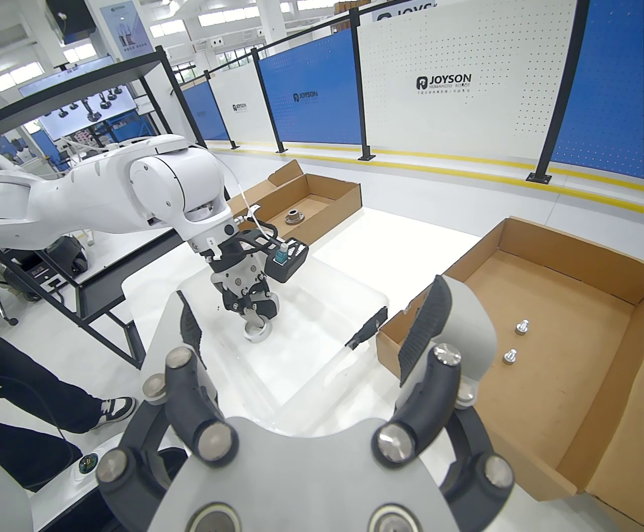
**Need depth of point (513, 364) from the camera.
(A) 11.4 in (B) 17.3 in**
A

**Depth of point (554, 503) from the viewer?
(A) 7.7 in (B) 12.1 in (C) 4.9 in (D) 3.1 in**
A

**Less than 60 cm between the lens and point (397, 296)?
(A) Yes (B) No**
A

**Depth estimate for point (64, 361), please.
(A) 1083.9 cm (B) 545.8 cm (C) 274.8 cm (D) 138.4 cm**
D

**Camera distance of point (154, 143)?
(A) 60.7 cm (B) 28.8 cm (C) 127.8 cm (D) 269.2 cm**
B

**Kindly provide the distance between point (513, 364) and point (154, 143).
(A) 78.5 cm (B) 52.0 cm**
B

